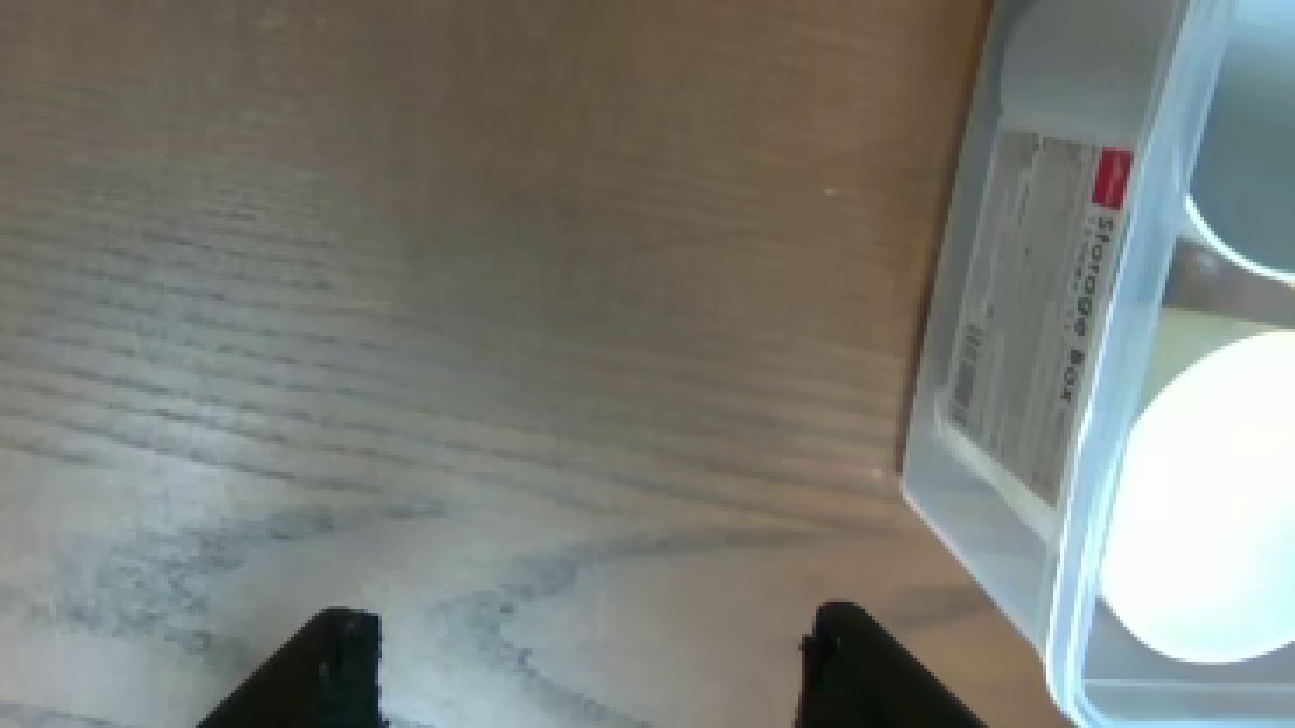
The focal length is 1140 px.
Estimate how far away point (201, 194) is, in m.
0.276
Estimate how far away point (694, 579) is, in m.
0.324
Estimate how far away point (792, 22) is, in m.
0.295
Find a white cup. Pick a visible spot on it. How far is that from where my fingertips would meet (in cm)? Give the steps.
Where the fingertips would meet: at (555, 664), depth ≈ 9.5 cm
White cup: at (1261, 488), depth ≈ 24.7 cm
Ahead = object depth − fingertip depth = 24.7 − 9.5 = 15.2 cm
Right of the fingertips ≈ 15.3 cm
Down from the fingertips ≈ 1.6 cm
Distance = √(ahead² + right² + down²) = √(15.2² + 15.3² + 1.6²) = 21.6 cm
